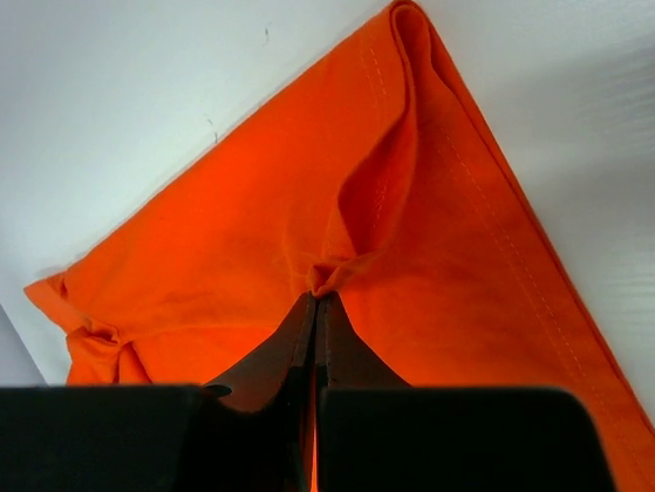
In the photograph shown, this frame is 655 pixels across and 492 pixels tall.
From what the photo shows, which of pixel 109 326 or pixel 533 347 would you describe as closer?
pixel 533 347

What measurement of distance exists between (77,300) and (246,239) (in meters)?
0.279

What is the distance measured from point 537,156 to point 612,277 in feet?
0.182

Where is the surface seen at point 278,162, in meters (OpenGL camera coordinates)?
(-0.027, 0.046, -0.256)

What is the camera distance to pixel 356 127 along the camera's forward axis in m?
0.216

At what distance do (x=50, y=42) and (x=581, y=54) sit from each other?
0.361m

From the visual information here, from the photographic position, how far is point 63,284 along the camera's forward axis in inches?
19.08

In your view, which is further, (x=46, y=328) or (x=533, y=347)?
(x=46, y=328)

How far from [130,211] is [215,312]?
0.368ft

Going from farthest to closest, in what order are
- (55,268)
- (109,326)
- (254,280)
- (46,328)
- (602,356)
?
(46,328) > (55,268) > (109,326) > (254,280) > (602,356)

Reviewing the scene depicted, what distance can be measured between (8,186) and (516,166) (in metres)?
0.539

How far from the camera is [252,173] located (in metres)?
0.270

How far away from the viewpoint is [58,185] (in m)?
0.434

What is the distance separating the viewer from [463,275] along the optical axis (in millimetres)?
215

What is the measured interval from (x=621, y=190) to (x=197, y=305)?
0.286m

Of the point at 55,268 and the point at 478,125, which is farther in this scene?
the point at 55,268

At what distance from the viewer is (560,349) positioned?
0.653ft

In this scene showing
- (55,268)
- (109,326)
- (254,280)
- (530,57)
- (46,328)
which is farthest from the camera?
(46,328)

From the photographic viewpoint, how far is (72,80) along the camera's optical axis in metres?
0.348

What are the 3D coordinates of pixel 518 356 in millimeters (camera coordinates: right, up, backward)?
(89, -51, -213)

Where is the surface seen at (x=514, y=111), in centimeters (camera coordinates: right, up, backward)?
(7.1, 5.1, -17.4)

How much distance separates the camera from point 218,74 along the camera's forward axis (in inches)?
10.12

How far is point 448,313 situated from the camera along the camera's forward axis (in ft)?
0.748
